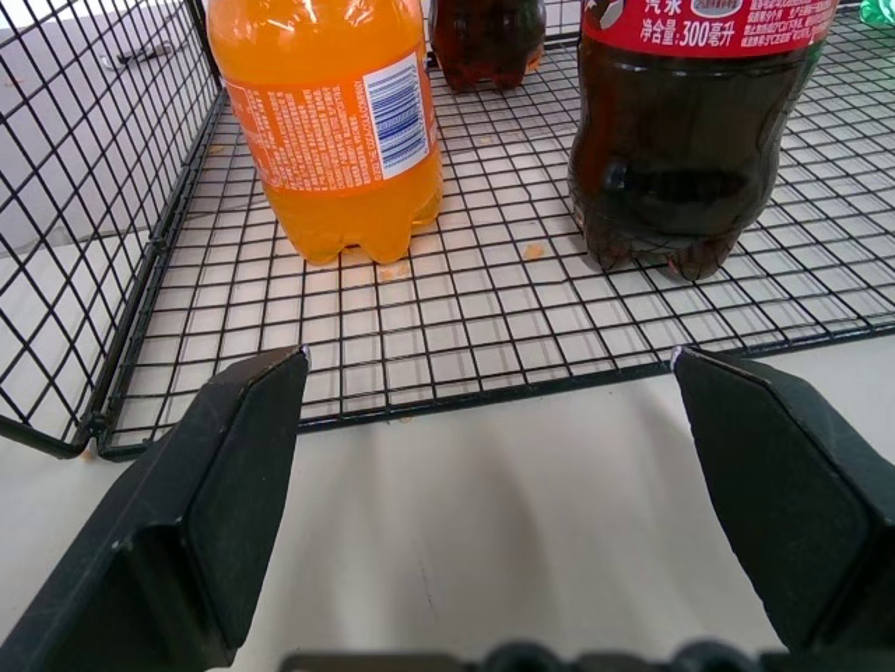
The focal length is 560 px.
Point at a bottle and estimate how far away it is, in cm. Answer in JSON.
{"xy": [325, 76], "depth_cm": 15.1}
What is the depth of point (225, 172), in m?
0.27
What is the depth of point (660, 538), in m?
0.12
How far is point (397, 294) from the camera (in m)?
0.19
